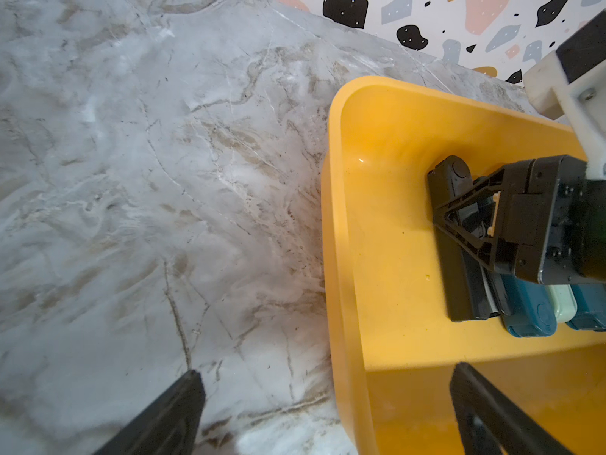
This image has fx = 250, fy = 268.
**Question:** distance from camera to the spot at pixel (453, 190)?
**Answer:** 212 millimetres.

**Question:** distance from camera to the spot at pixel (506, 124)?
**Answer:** 204 millimetres.

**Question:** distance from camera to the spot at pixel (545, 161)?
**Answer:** 132 millimetres.

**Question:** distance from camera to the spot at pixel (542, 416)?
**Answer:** 182 millimetres.

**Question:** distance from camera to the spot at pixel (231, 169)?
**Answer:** 210 millimetres.

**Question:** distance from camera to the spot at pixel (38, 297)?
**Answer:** 154 millimetres.

